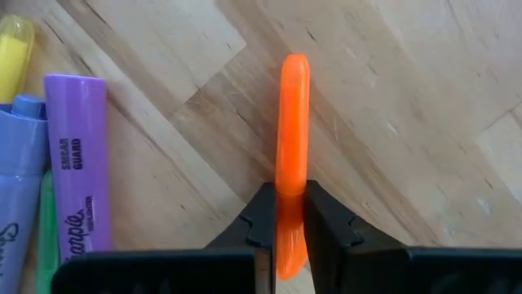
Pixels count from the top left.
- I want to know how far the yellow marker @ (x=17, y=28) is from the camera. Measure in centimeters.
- About 8.6 centimeters.
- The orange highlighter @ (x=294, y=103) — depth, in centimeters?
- About 7.5 centimeters.
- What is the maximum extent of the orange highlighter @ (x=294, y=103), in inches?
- About 2.9 inches.
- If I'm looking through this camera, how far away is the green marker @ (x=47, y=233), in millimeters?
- About 91 millimeters.
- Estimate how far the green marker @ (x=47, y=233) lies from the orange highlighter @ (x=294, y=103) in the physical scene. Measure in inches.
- About 3.8 inches.
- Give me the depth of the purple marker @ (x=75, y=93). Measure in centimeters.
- About 7.9 centimeters.
